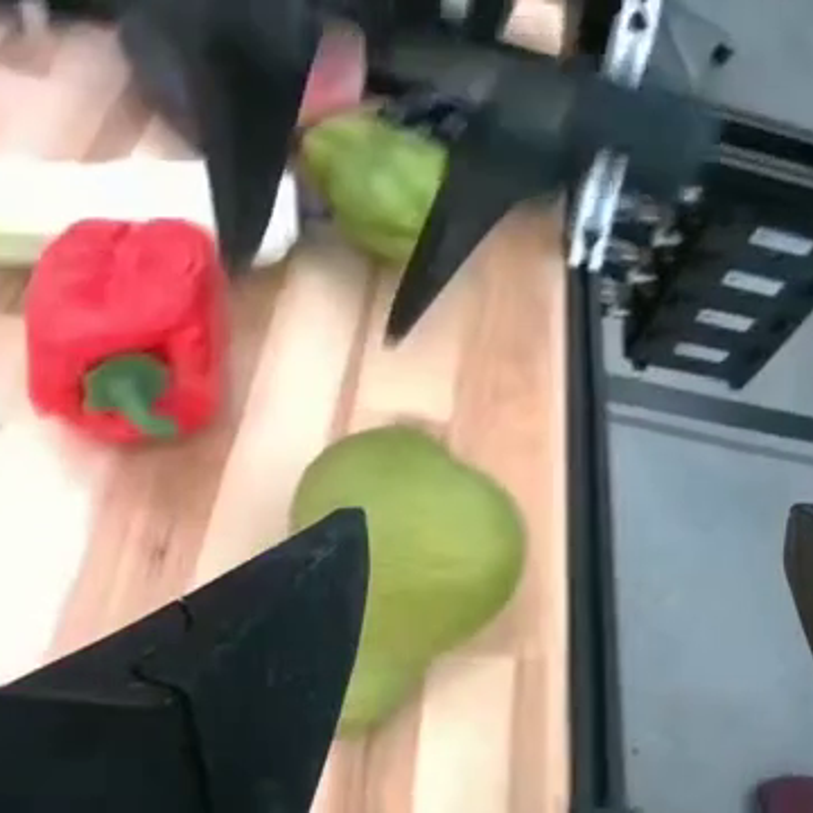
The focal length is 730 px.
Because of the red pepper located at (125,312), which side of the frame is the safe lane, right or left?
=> Right.
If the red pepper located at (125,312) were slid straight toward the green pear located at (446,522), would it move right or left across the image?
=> Right.
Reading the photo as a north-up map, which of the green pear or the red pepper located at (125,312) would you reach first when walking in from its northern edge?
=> The red pepper.
